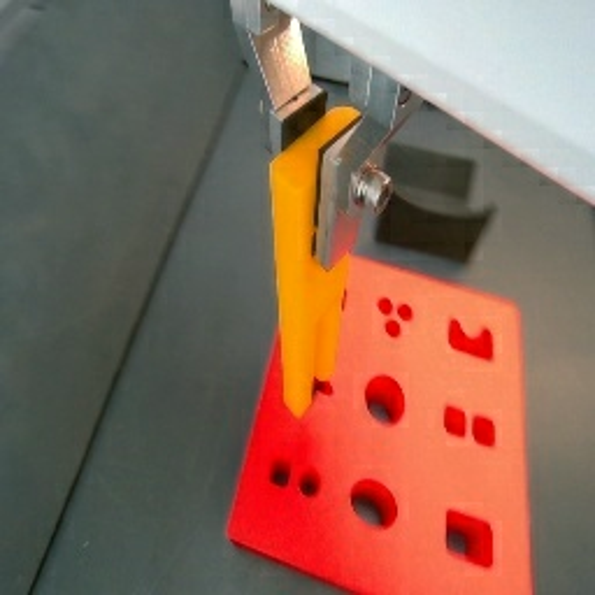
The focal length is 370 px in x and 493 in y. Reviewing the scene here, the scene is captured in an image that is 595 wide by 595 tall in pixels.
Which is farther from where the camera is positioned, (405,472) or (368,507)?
(368,507)

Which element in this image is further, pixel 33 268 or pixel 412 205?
pixel 412 205

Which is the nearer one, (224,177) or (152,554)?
(152,554)

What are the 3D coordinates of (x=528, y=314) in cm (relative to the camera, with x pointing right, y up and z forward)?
(27.6, -1.3, 41.8)

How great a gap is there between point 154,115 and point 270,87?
39.2cm

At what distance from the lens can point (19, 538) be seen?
0.301 metres

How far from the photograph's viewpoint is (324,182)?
11.2cm

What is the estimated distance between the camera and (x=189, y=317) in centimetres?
41.5

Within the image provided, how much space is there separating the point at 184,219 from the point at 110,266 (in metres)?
0.114

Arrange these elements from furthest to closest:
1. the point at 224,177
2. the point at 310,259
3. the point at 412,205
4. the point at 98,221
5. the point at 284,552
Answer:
the point at 224,177 > the point at 412,205 > the point at 98,221 > the point at 284,552 > the point at 310,259

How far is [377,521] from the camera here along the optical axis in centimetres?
31.8

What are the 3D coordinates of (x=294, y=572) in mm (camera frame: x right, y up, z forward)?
(3, -177, 312)

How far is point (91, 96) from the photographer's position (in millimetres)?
392

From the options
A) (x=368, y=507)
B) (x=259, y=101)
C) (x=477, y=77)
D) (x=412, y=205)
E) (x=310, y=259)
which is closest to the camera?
(x=477, y=77)

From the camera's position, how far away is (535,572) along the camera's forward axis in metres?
0.314

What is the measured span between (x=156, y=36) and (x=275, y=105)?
0.437m

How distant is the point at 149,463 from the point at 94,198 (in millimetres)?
214

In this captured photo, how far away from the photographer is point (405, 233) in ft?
1.439

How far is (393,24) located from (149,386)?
37.0 centimetres

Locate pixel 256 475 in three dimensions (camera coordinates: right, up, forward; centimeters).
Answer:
(-2.8, -10.8, 30.0)

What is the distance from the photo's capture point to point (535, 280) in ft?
1.435

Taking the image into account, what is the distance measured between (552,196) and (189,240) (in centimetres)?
48.9

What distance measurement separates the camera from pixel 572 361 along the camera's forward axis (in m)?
0.394
